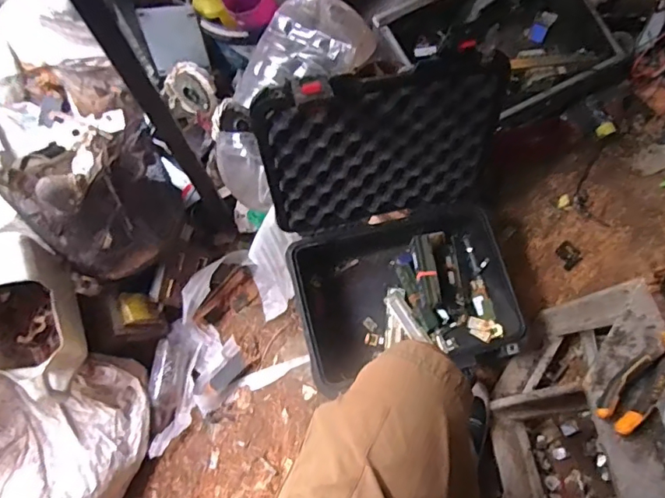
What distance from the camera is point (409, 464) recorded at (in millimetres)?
431

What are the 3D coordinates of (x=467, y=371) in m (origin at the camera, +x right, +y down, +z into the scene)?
(0.224, 0.203, 0.813)

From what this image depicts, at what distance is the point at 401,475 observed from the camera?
1.401 ft

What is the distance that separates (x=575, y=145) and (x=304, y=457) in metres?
0.91

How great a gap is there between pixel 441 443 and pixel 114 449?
0.64 metres

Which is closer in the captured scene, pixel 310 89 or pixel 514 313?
pixel 310 89

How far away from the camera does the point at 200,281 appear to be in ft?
3.17

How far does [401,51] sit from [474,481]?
0.89 m

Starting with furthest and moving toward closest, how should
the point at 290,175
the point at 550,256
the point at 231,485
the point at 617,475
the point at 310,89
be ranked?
1. the point at 550,256
2. the point at 231,485
3. the point at 290,175
4. the point at 310,89
5. the point at 617,475

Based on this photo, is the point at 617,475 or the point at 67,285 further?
the point at 67,285

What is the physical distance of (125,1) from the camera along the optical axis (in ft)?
3.23

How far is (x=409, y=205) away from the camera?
907 millimetres

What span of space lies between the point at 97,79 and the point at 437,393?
0.96 meters

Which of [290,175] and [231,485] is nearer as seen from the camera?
[290,175]

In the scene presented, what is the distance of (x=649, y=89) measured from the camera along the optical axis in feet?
3.49

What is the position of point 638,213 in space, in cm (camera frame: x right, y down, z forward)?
(62.9, -7.3, 99.2)

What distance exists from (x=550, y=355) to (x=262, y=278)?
1.808 feet

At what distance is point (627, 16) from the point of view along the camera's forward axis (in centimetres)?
114.1

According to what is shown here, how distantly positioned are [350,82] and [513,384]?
0.58 metres

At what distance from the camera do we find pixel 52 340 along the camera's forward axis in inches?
32.90

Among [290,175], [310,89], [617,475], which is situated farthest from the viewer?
[290,175]

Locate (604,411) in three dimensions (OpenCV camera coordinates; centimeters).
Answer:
(29.4, 17.5, 51.3)

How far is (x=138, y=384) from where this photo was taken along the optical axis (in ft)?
3.06
